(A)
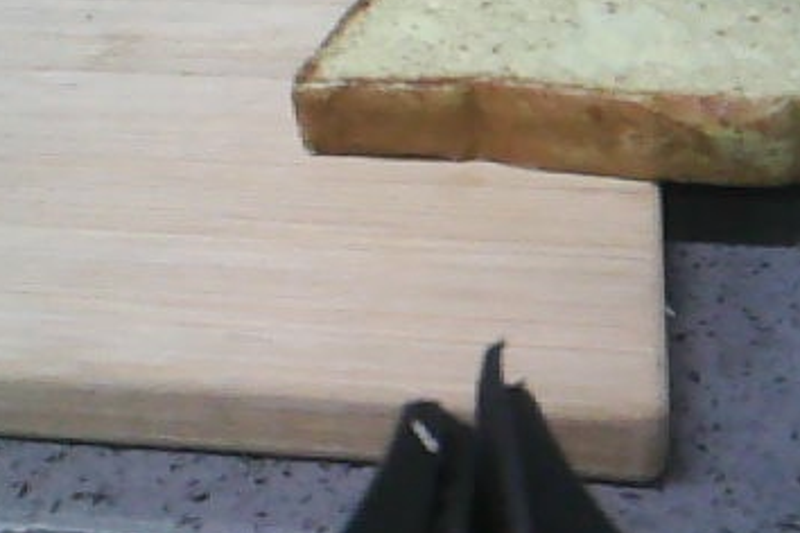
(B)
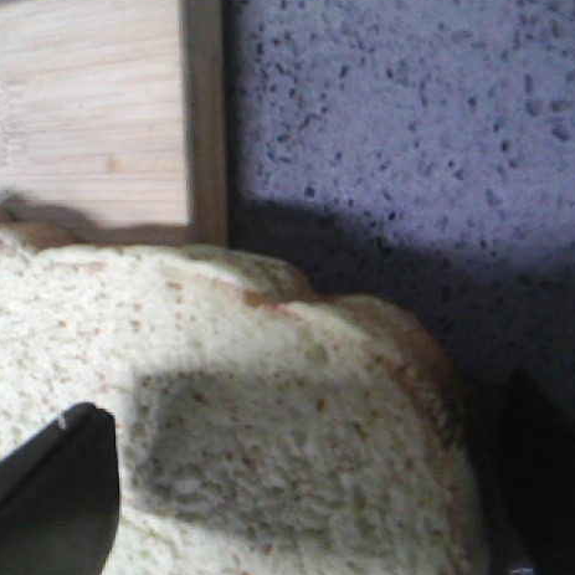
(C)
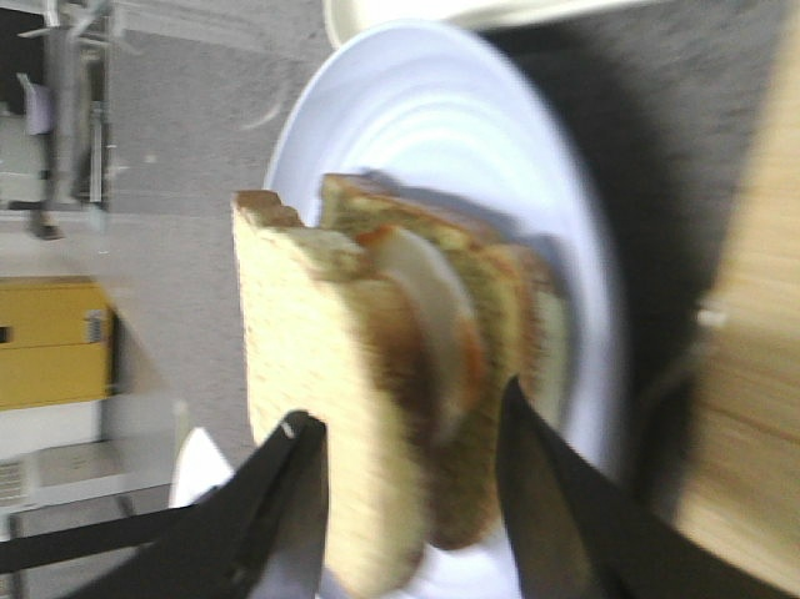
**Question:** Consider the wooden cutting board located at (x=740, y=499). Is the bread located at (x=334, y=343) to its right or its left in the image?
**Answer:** left

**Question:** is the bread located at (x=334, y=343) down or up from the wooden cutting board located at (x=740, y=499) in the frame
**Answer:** up

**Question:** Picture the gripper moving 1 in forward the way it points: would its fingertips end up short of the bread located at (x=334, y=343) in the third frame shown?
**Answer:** yep

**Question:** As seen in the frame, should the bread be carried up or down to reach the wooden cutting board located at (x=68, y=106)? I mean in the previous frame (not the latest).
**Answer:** up

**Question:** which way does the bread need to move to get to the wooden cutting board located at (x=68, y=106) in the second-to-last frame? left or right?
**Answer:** left

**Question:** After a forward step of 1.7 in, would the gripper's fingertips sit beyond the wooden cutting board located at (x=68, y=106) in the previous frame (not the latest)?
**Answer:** nope

